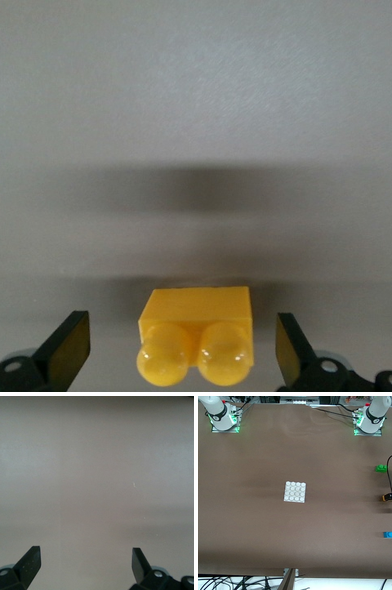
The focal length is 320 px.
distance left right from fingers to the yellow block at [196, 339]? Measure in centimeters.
0.6 cm right

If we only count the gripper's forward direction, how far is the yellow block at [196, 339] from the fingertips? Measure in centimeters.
Approximately 0.5 cm

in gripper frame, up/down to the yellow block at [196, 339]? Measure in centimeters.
1.4 cm down

